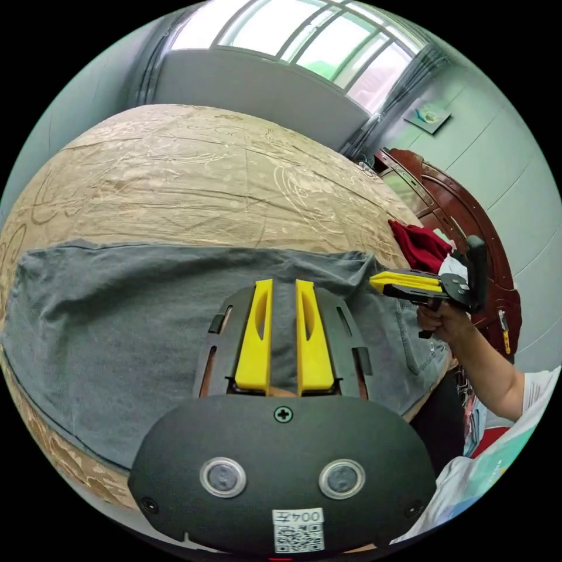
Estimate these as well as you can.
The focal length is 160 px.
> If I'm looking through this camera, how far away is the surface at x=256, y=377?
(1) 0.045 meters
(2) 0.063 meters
(2) 0.063 meters
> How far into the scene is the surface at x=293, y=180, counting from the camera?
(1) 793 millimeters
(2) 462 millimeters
(2) 462 millimeters
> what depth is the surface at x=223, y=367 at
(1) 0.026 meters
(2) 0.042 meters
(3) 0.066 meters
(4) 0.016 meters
(3) 0.066 meters
